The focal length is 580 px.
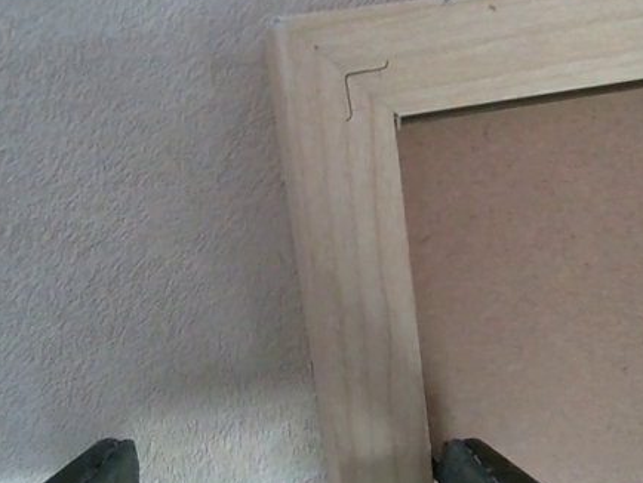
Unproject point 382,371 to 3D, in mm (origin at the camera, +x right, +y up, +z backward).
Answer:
(9, -20, -89)

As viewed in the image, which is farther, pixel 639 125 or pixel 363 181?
pixel 639 125

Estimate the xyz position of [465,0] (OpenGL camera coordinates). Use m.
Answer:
(0.020, 0.034, -0.083)

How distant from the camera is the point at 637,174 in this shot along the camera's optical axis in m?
0.107

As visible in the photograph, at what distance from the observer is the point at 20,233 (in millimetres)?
90

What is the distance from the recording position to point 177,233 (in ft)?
0.311

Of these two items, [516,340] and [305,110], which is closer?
[305,110]

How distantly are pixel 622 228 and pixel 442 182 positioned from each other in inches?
1.49

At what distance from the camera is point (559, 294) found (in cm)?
10.7

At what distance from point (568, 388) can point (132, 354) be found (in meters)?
0.080

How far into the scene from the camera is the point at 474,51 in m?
0.085

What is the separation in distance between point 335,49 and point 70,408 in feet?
0.237

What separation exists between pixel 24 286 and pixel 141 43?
0.043 metres

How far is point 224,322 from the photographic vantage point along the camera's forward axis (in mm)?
98

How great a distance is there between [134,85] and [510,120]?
6.1 centimetres

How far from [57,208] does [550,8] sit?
3.16 inches

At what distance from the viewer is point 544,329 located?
10.7 centimetres

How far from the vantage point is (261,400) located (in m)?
0.101

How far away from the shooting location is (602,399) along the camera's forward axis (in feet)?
0.368

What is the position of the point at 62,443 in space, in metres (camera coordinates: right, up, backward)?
(-0.045, -0.035, -0.096)
